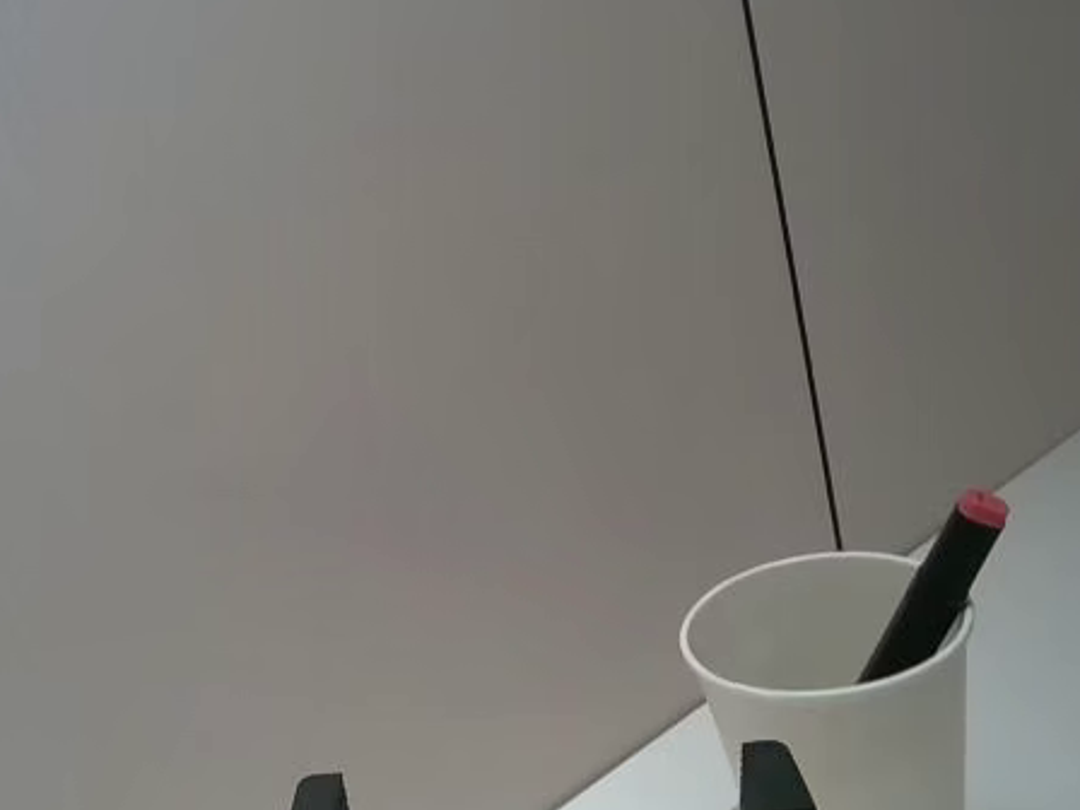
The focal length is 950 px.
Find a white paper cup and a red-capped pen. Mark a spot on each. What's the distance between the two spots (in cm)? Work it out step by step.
White paper cup: at (842, 734), depth ≈ 26.5 cm
Red-capped pen: at (938, 589), depth ≈ 27.7 cm
Gap across the image ≈ 5.1 cm
Depth gap = 27.7 − 26.5 = 1.2 cm
Total distance = √(gap across the image² + depth gap²) = √(5.1² + 1.2²) = 5.2 cm
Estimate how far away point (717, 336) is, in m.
0.441
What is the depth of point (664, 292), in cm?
42.0
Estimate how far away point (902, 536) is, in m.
0.539
